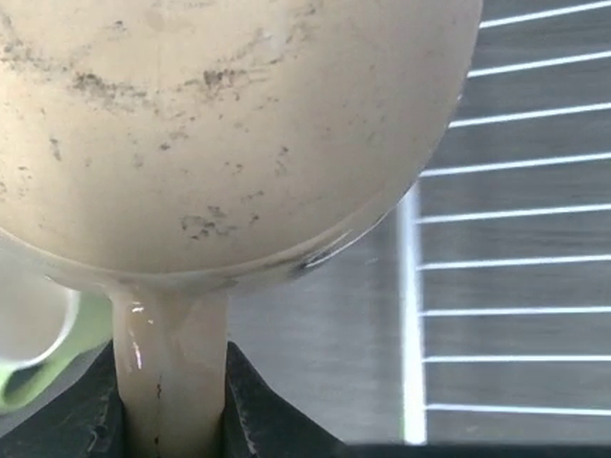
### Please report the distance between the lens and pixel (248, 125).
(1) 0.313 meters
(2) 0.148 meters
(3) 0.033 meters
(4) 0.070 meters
4

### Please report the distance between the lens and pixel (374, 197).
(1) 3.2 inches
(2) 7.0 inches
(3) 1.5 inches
1

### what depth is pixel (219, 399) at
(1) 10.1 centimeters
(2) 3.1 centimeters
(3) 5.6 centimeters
1

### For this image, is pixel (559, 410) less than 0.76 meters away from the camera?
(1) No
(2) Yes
2

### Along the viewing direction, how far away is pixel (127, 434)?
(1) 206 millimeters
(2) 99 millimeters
2

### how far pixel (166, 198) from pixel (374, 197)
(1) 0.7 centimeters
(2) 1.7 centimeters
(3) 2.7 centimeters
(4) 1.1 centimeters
3

